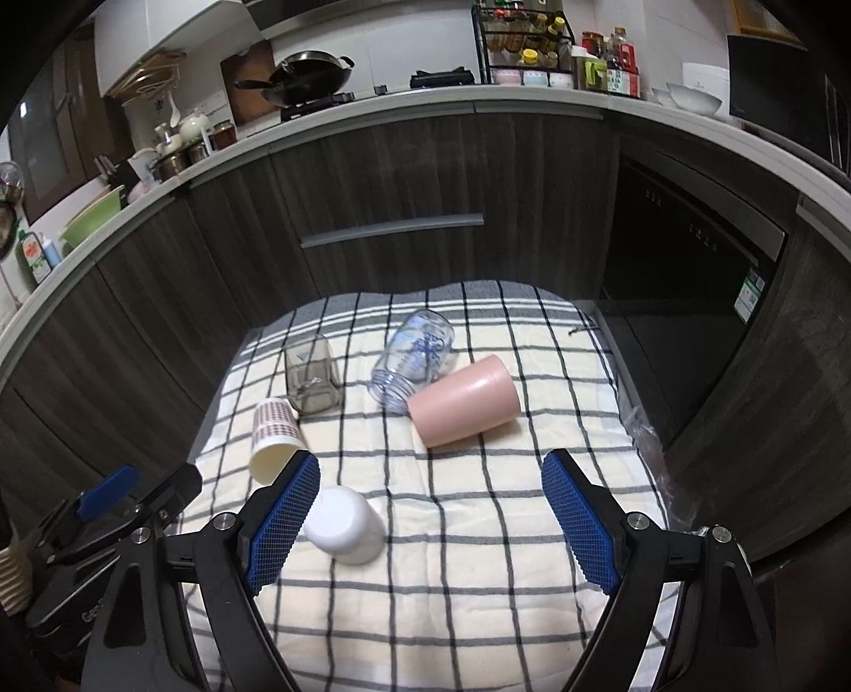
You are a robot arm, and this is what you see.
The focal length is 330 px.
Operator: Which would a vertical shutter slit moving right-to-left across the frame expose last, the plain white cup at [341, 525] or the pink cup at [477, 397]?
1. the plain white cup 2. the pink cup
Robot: 1.
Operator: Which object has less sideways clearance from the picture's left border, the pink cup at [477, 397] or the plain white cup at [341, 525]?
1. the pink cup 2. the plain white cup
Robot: 2.
